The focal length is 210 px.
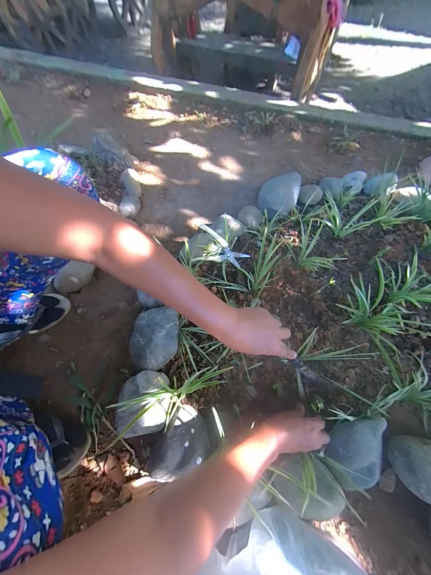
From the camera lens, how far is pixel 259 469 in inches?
12.49

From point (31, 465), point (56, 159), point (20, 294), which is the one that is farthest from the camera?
point (20, 294)

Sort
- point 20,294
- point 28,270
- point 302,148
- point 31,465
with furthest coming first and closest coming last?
1. point 302,148
2. point 20,294
3. point 28,270
4. point 31,465

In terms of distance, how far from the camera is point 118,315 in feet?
1.91

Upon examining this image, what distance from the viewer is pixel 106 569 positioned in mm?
149

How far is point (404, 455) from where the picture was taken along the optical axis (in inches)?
15.48

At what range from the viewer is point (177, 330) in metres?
0.50

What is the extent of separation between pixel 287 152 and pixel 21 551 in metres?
1.21

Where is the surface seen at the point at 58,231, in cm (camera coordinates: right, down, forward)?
(-15.6, -5.5, 20.4)

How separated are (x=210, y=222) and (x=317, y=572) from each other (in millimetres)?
786

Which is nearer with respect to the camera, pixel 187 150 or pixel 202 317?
pixel 202 317

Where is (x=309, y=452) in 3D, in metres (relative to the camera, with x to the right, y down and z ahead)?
(0.178, 0.311, 0.388)

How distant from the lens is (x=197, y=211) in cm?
73.4

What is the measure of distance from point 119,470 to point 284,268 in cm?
62.9

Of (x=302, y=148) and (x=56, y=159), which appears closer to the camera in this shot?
(x=56, y=159)

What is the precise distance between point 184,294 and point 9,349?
55.5 cm

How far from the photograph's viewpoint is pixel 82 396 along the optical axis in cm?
48.4

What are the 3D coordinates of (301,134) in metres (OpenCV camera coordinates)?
(0.413, -0.733, 0.988)

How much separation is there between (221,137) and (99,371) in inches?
43.55

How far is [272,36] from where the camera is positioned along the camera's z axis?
169.9 centimetres

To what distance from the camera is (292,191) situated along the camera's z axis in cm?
68.2

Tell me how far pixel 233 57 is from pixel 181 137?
133.9 cm

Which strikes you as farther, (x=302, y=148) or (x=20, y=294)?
(x=302, y=148)
